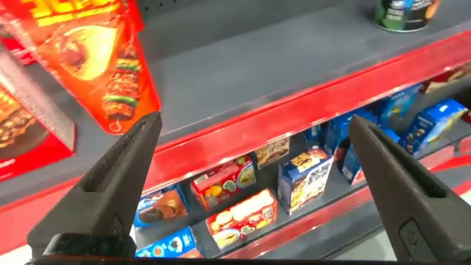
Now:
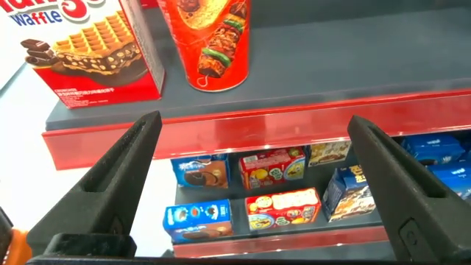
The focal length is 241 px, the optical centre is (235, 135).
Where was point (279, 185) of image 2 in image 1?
[236, 196]
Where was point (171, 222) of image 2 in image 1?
out of view
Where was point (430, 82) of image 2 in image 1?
[320, 76]
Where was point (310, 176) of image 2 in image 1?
[262, 177]
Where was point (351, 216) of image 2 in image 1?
[307, 203]
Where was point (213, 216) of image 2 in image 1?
[177, 249]
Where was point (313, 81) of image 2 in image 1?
[224, 99]
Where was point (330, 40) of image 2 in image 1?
[232, 56]
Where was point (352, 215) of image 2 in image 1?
[307, 202]
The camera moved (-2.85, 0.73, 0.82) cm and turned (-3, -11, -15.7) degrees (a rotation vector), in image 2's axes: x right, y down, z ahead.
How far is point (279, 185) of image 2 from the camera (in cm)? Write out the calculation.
Match in image 1: (236, 196)
Lens distortion: small
Corrected for the turn = (236, 196) rotated by (3, 11, 15.7) degrees = (267, 188)
Parallax in x = 267 - 279 = -12 px
Pixels from centre = 267 - 235 = 32 px
Depth = (focal length · move right - pixels from centre · move ahead) / parallax = (241 · (-2.85) - 32 · 0.82) / (-12) = (-686.85 - 26.24) / (-12) = -713.09 / (-12) = 59.4 cm
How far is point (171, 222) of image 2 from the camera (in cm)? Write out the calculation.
Match in image 1: out of view, so can't triangulate
Depth ≈ 48.0 cm
